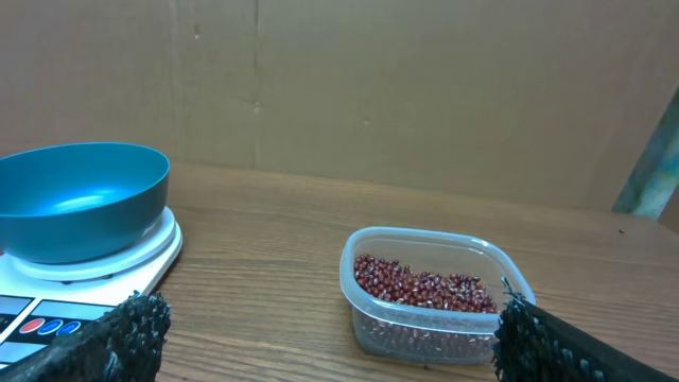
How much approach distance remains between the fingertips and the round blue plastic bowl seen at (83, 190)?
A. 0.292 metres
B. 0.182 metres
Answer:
A. 0.292 metres
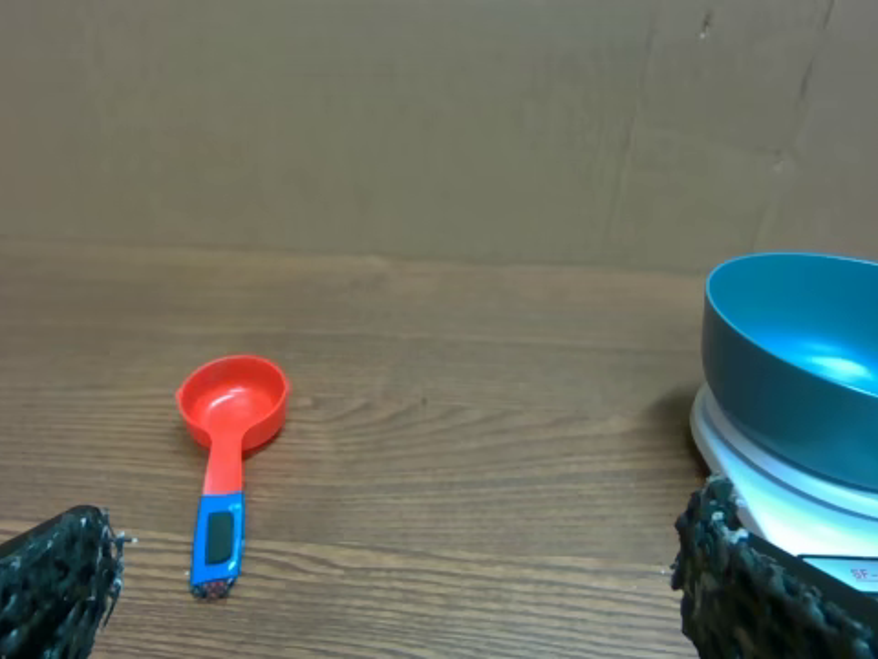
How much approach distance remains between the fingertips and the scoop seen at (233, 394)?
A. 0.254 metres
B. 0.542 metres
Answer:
A. 0.254 metres
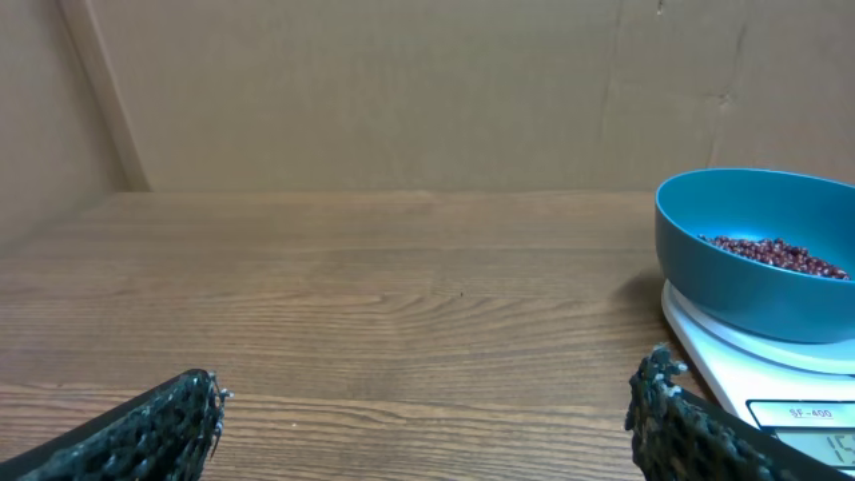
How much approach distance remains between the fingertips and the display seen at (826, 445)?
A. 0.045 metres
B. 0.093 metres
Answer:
B. 0.093 metres
